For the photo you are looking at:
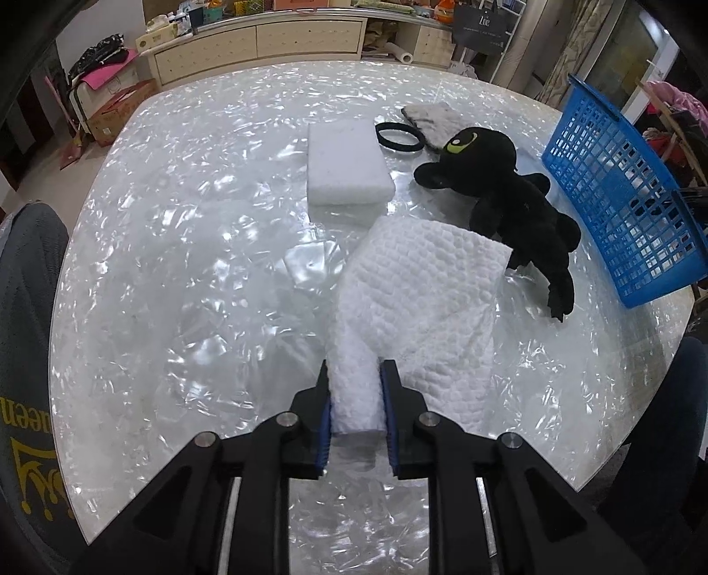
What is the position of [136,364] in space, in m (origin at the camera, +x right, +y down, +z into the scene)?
(-0.134, 0.041, 0.120)

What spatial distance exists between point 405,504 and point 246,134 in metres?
0.31

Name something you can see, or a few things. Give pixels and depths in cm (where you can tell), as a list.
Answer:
- blue basket [620,190]
- white foam block [348,164]: 17.0 cm
- black plush [509,195]: 15.3 cm
- black ring [398,137]
- pearly white table [186,230]: 15.9 cm
- white waffle towel [425,292]: 12.8 cm

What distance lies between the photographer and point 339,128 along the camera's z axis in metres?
0.19

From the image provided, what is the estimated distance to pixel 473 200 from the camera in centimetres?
20.2

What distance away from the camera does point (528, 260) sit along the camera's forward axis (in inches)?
6.36

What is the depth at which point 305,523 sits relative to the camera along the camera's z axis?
10.2cm

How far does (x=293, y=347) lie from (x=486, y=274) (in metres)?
0.11

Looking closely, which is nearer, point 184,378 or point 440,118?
point 184,378

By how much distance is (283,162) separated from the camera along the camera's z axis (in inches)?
7.58

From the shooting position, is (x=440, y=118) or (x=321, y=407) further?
(x=440, y=118)

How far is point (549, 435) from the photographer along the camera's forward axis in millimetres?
133

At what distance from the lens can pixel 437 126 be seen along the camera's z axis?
0.23 metres

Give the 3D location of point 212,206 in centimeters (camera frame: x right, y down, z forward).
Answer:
(-10.5, -6.5, 16.9)

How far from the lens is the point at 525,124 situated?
30.5 centimetres

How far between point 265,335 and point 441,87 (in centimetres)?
41.1

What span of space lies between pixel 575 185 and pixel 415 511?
1.125ft

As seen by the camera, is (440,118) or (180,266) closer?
(180,266)
